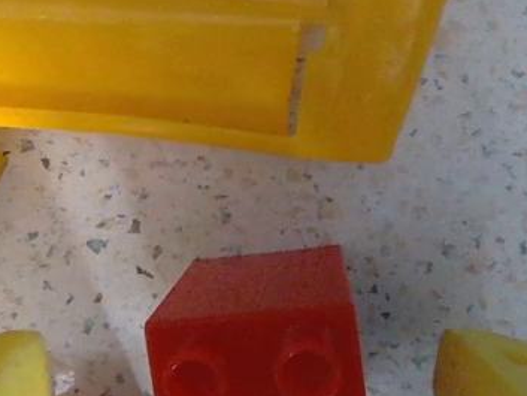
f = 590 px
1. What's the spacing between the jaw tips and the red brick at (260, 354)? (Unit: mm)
10 millimetres
